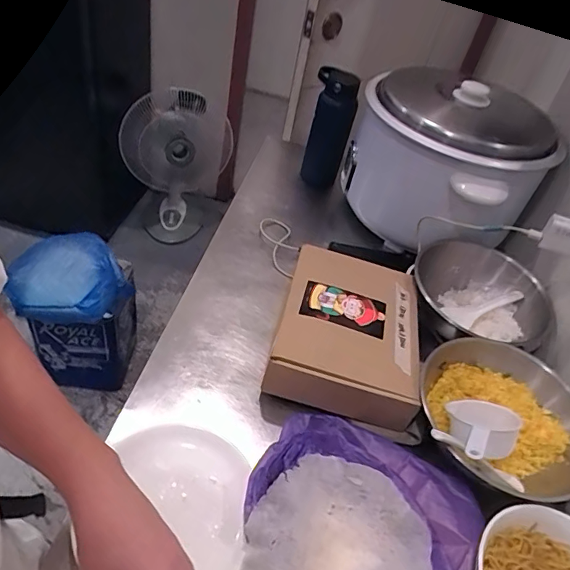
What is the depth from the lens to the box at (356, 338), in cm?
71.2
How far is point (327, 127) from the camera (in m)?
0.967
